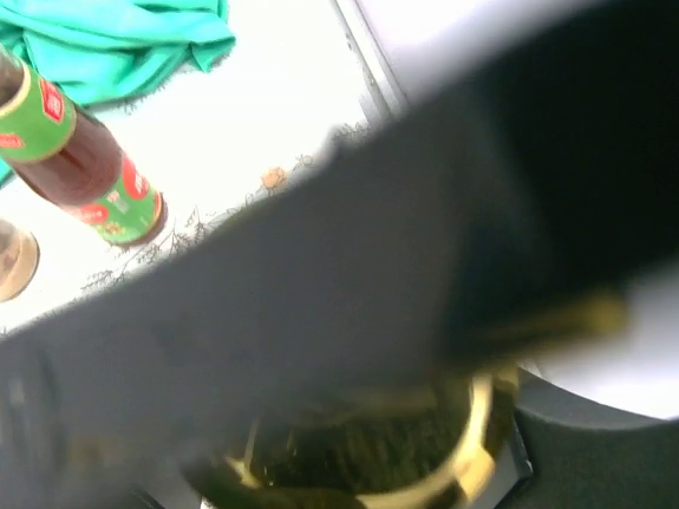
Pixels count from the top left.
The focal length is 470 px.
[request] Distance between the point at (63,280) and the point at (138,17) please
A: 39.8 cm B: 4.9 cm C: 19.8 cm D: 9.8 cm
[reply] C: 19.8 cm
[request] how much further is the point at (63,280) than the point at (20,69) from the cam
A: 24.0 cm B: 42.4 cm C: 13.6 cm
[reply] C: 13.6 cm
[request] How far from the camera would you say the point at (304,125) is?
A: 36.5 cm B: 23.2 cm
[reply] A: 36.5 cm
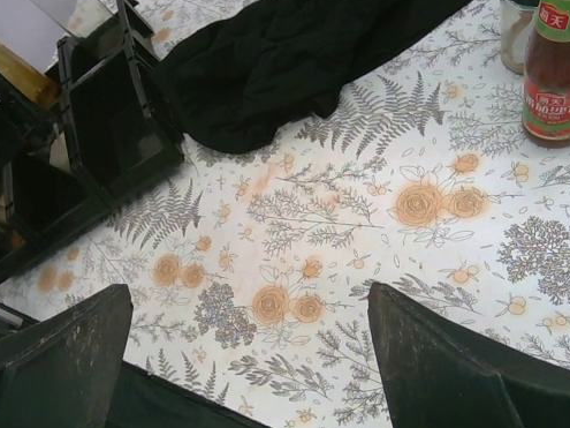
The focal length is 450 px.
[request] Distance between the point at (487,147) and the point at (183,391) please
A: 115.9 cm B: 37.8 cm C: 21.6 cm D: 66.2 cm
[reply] B: 37.8 cm
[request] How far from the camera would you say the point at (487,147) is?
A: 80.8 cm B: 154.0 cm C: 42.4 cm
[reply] C: 42.4 cm
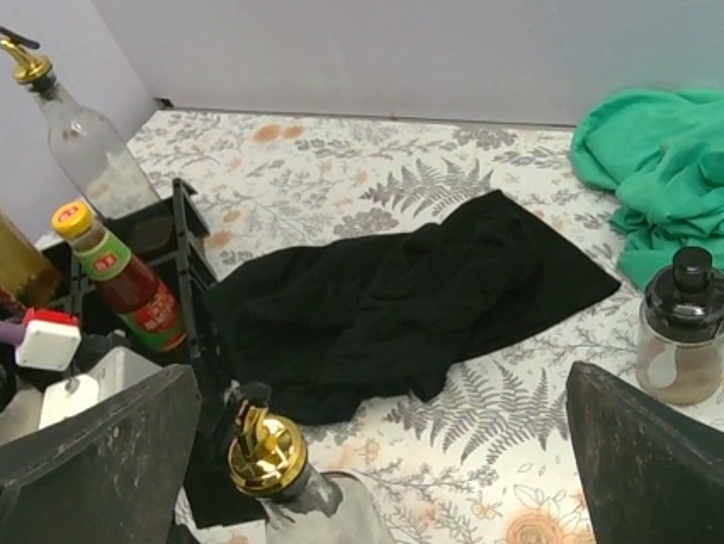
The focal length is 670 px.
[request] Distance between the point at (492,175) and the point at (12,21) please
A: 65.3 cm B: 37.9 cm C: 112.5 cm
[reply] A: 65.3 cm
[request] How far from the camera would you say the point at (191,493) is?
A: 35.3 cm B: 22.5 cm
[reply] A: 35.3 cm
